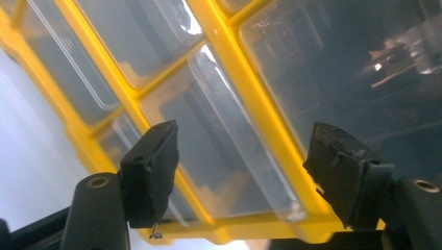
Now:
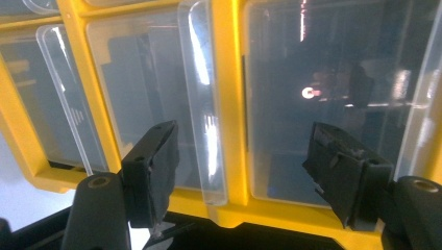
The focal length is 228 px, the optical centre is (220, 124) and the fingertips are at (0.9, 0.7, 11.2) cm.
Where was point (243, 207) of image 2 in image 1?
[325, 216]
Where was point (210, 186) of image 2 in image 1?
[280, 204]
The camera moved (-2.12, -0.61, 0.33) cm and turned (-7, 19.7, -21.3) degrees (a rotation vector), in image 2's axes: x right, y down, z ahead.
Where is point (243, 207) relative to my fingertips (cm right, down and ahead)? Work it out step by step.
Same point in image 1: (325, 216)
Lens distortion: small
Without the rotation = (325, 216) rotated by (7, -19.7, 21.3) degrees = (209, 195)
Parallax in x = 209 − 243 = -34 px
Pixels from centre = 209 − 220 = -11 px
Depth = (focal length × move right − pixels from centre × move ahead) ÷ parallax = (228 × (-2.12) − (-11) × 0.33) ÷ (-34) = (-483.36 − (-3.63)) ÷ (-34) = -479.73 ÷ (-34) = 14.1 cm
Right of the camera = (x − centre x) × depth ÷ focal length = (243 − 220) × 14.1 ÷ 228 = 1.4 cm
Down from the camera = (y − centre y) × depth ÷ focal length = (207 − 124) × 14.1 ÷ 228 = 5.1 cm
From the fingertips = (right, down, depth) − fingertips = (1.4, 5.1, 14.1) − (0.9, 0.7, 11.2) = (0.5, 4.4, 2.9) cm
Between the fingers? no
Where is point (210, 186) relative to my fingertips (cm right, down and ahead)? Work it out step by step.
Same point in image 1: (280, 204)
Lens distortion: small
Without the rotation = (280, 204) rotated by (7, -19.7, 21.3) degrees = (175, 175)
Parallax in x = 175 − 210 = -35 px
Pixels from centre = 175 − 220 = -45 px
Depth = (focal length × move right − pixels from centre × move ahead) ÷ parallax = (228 × (-2.12) − (-45) × 0.33) ÷ (-35) = (-483.36 − (-14.85)) ÷ (-35) = -468.51 ÷ (-35) = 13.4 cm
Right of the camera = (x − centre x) × depth ÷ focal length = (210 − 220) × 13.4 ÷ 228 = -0.6 cm
Down from the camera = (y − centre y) × depth ÷ focal length = (186 − 124) × 13.4 ÷ 228 = 3.6 cm
From the fingertips = (right, down, depth) − fingertips = (-0.6, 3.6, 13.4) − (0.9, 0.7, 11.2) = (-1.5, 2.9, 2.2) cm
Between the fingers? no
